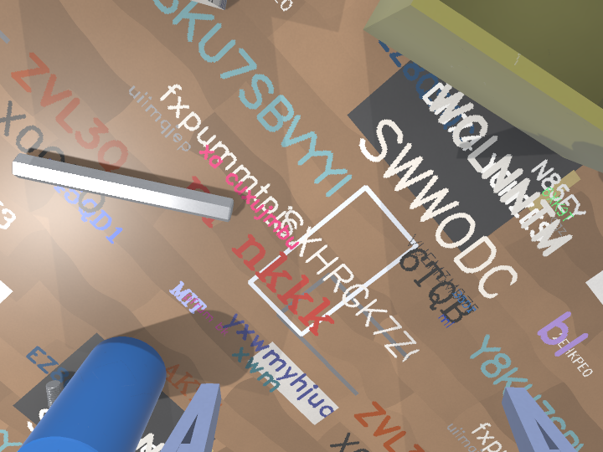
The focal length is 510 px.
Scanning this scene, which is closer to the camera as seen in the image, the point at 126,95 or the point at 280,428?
the point at 126,95

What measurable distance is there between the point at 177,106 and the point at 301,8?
0.189ft

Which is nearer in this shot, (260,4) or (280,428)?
(260,4)

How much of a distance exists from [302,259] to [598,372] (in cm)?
14.1

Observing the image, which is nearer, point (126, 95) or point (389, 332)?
point (126, 95)

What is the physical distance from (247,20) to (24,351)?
17.1 centimetres

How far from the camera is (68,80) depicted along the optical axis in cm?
19.0

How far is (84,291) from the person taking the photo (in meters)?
0.217

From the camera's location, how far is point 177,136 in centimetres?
19.6

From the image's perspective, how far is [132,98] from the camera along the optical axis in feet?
0.629

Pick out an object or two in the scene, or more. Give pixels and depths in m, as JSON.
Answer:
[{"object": "cylinder", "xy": [103, 401], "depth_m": 0.183}]

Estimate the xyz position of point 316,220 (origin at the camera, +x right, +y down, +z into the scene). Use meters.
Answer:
(0.006, -0.002, 0.206)

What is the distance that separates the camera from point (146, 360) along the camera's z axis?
0.215 m

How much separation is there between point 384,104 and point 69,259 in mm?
142

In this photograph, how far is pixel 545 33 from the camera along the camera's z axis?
0.180m

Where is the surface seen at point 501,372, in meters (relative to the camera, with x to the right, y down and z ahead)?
(0.089, 0.065, 0.227)

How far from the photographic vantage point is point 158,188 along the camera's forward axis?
0.195 m

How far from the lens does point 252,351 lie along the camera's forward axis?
225mm
